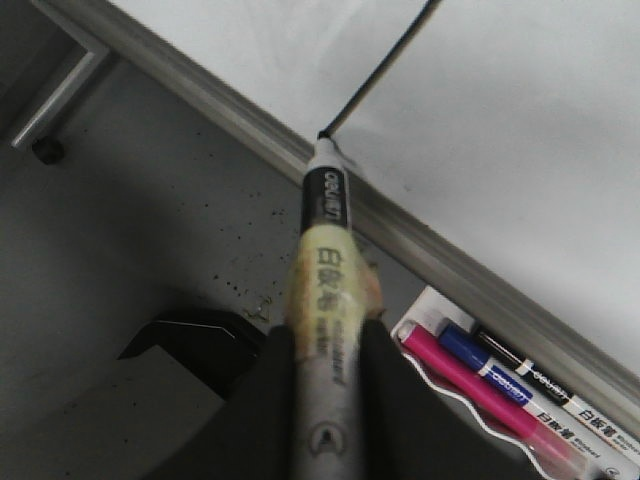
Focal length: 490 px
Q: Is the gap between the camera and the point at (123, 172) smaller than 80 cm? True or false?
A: False.
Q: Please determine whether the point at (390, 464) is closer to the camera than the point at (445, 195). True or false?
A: True.
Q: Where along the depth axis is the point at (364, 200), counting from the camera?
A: 18.1 cm.
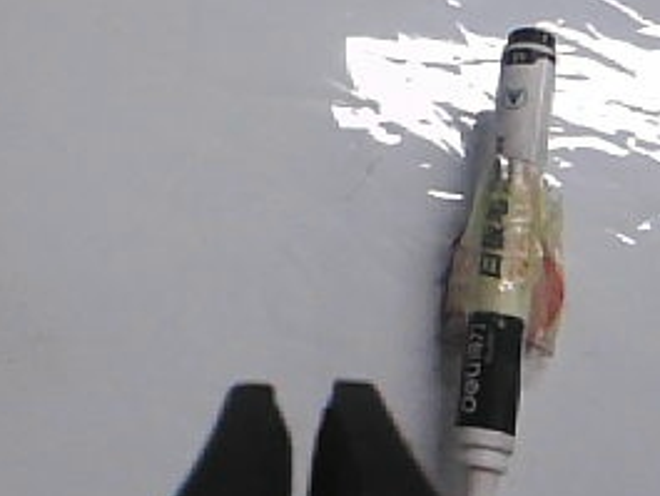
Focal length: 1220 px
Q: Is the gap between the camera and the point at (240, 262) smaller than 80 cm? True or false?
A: True.
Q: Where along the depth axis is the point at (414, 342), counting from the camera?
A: 32.3 cm.
